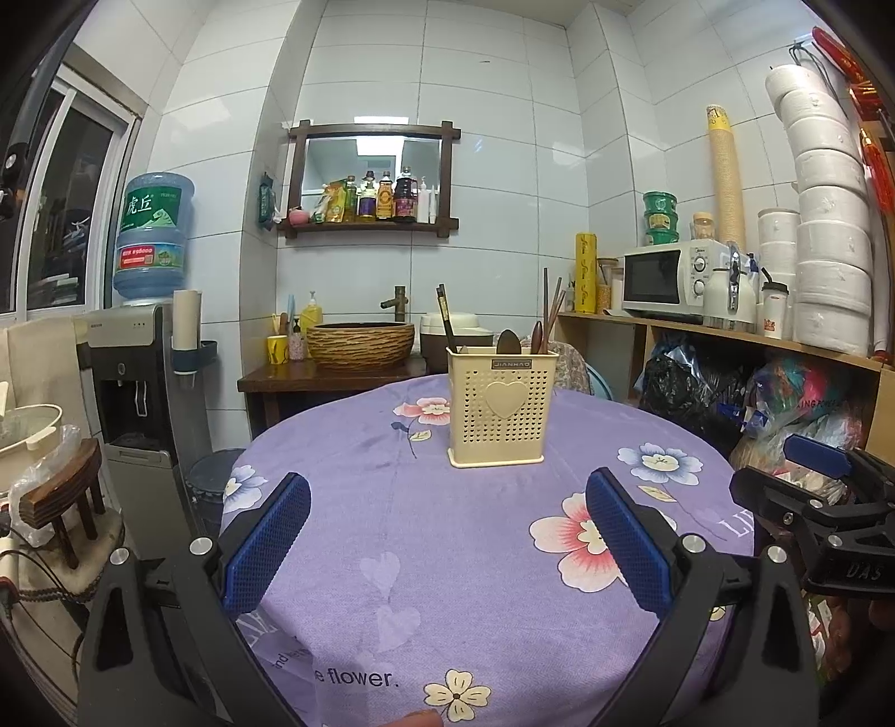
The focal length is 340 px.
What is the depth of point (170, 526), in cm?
73.2
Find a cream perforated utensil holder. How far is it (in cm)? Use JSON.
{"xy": [499, 406], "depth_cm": 43.4}
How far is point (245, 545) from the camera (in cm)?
6.7
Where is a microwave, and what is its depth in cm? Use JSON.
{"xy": [669, 277], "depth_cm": 94.4}
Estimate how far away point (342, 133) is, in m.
1.192
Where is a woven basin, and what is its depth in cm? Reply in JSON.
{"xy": [361, 344], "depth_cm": 101.4}
